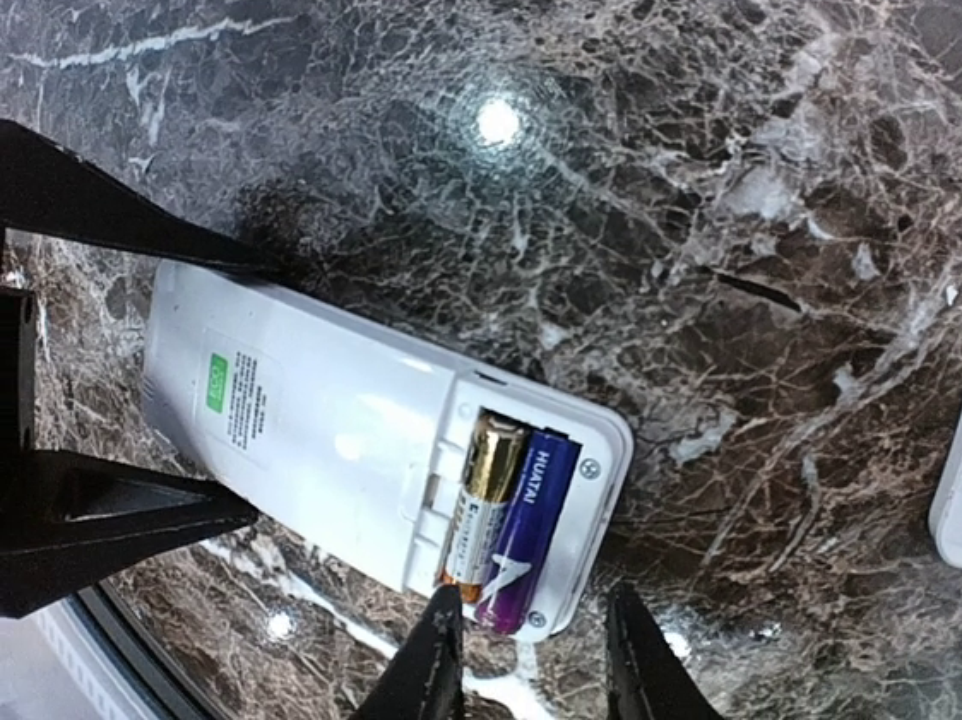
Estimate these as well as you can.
which way to nudge the arm for the small green sticker, left or right
Use a full sentence. The lateral correction needed for the small green sticker is to the left.
How far must the jaws travel forward to reach the level of the small green sticker? Use a full sentence. Ignoring sideways offset, the small green sticker is ahead of the fingertips along the tool axis by 5.3 centimetres.
Where along the depth axis is the purple battery, counting from the camera? Use a full sentence. Measured from the camera, the purple battery is 10.8 centimetres away.
For the purple battery, what's the left/right correction for the gripper? Use a full sentence. Taken left-right from the claw, the purple battery is located 0.2 centimetres to the left.
My camera shows the small green sticker; should I move up or down in this frame to point straight at it? Use a full sentence. Judging by the wrist camera, the tool tip reaches alignment with the small green sticker by moving up.
